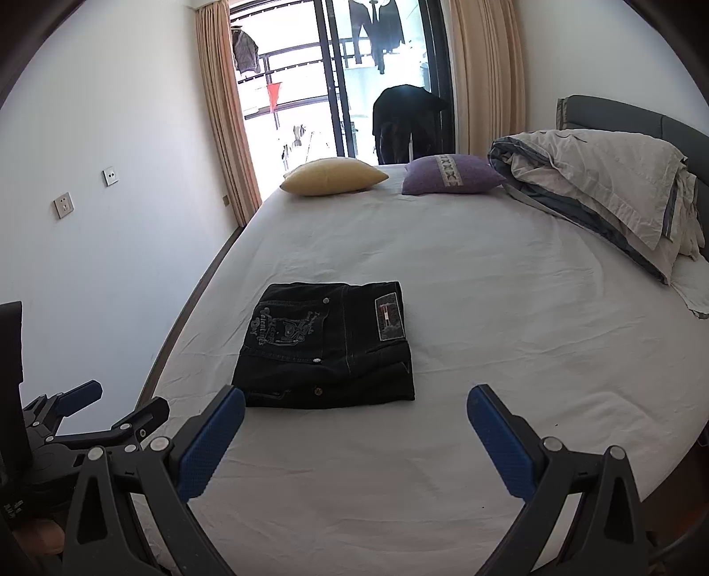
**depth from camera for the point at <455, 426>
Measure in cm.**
I'd say 31.3 cm.

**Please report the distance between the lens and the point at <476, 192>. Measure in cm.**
Its depth is about 104.2 cm.

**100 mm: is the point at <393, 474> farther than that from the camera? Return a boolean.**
true

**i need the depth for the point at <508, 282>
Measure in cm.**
About 55.5 cm from the camera.

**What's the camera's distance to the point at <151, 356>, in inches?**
Somewhere near 48.4 in.

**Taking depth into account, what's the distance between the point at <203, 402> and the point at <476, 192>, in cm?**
About 121.5 cm apart.

